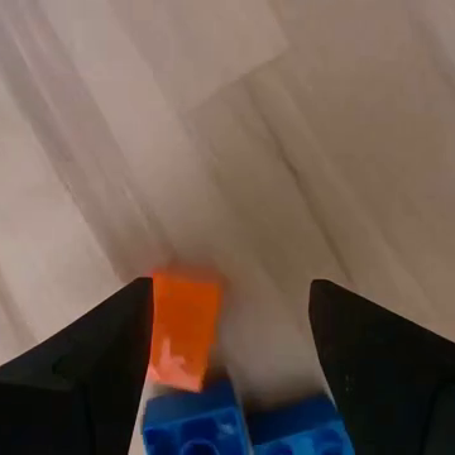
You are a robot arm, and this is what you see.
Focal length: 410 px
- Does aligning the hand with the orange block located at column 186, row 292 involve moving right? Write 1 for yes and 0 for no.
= 0
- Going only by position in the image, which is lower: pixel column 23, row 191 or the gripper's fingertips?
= the gripper's fingertips
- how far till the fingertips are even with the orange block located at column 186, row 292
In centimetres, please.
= 2.0
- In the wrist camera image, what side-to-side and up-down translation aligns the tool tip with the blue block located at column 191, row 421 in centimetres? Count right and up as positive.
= [-1.2, -4.9]
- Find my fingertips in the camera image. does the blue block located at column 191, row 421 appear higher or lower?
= lower
